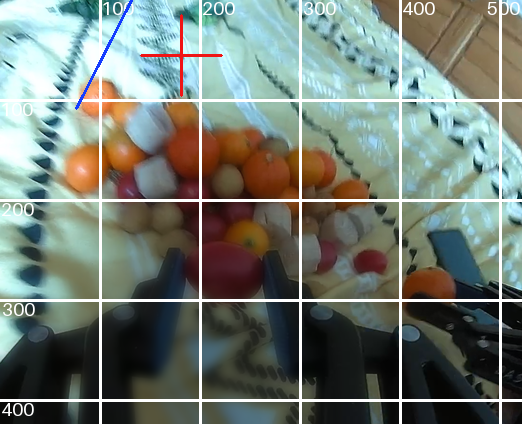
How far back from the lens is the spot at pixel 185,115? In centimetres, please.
roughly 21.6 cm
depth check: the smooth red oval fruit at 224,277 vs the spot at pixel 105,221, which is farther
the spot at pixel 105,221
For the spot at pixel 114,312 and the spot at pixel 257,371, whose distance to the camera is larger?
the spot at pixel 257,371
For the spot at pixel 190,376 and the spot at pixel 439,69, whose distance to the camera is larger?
the spot at pixel 439,69
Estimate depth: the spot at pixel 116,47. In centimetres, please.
roughly 30.9 cm
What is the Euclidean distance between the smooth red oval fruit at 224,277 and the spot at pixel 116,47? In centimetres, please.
roughly 35.9 cm
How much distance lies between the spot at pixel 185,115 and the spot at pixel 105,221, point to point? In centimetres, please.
roughly 10.2 cm
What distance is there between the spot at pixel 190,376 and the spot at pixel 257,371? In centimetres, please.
roughly 4.1 cm
